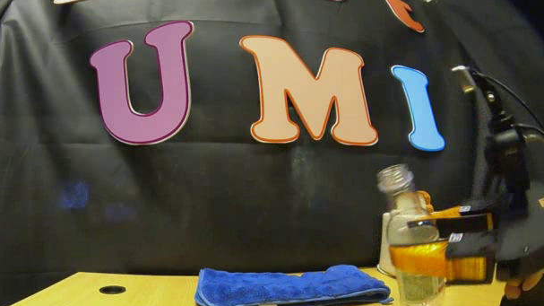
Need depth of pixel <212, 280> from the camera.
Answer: Approximately 48.3 centimeters
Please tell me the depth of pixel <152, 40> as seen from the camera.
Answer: Approximately 55.9 centimeters
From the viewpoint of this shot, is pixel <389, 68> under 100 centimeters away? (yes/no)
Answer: Yes
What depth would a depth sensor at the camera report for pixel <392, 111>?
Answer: Approximately 78.4 centimeters
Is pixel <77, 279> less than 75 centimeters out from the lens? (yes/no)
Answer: Yes
